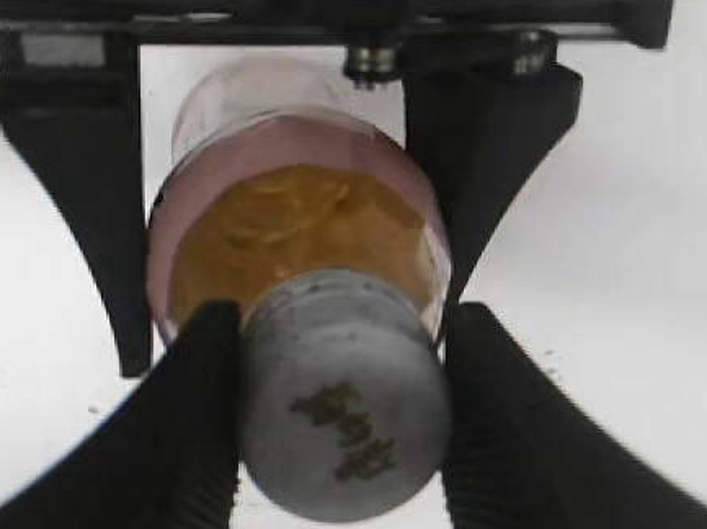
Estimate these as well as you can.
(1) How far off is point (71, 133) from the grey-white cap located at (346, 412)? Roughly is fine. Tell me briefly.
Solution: That's roughly 7 cm.
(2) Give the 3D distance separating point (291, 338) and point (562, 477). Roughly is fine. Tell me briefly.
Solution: About 4 cm, straight-line.
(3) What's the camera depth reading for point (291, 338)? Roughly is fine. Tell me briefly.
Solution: Approximately 11 cm.
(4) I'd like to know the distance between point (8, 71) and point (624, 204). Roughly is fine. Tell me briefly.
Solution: Somewhere around 28 cm.
